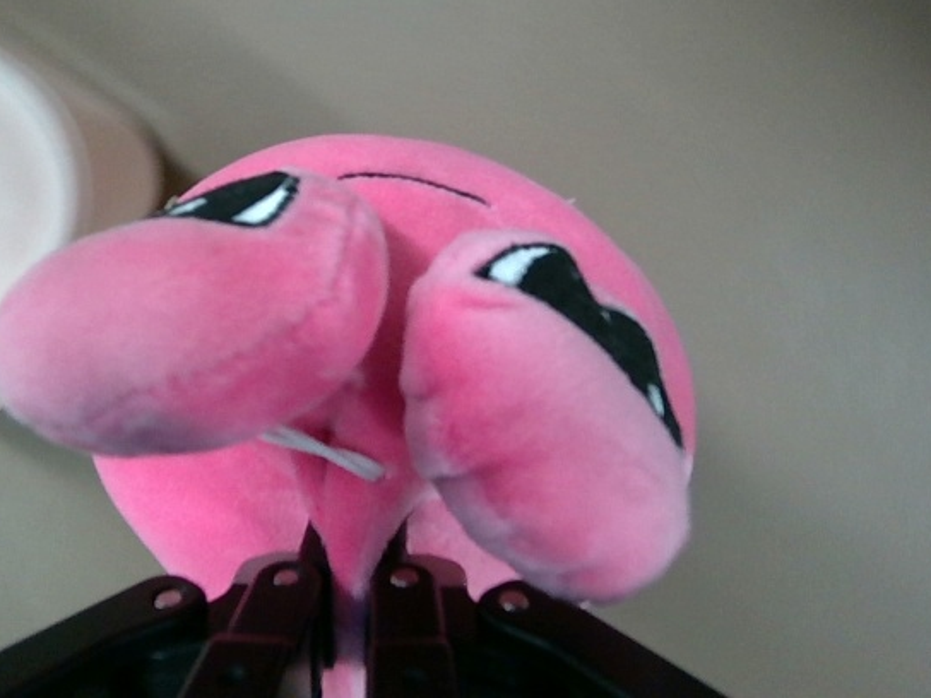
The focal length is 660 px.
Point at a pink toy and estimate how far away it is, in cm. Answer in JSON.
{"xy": [365, 334], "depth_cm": 10.6}
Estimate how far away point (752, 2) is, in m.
0.369
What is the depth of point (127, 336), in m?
0.089
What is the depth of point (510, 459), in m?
0.102
